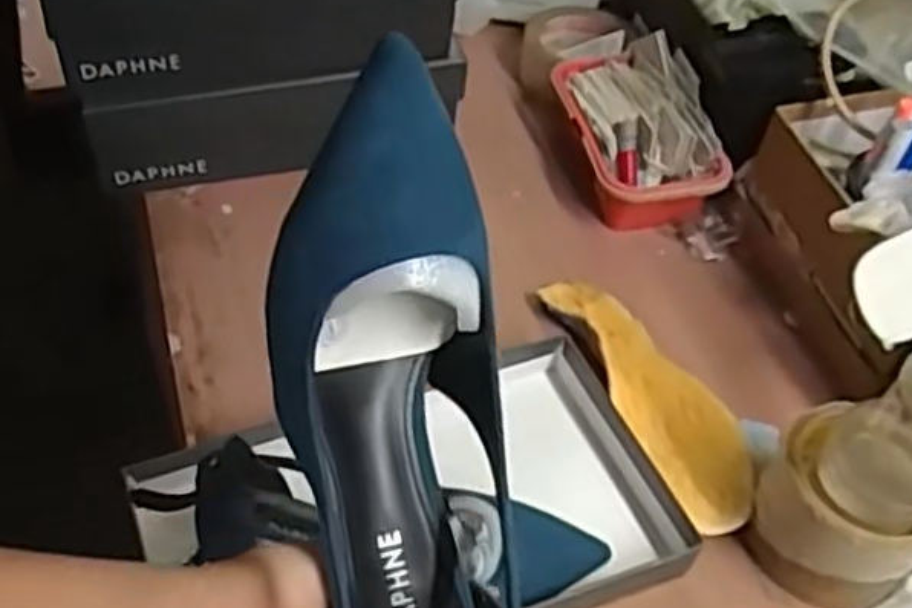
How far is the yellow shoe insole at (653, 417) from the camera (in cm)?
65.5
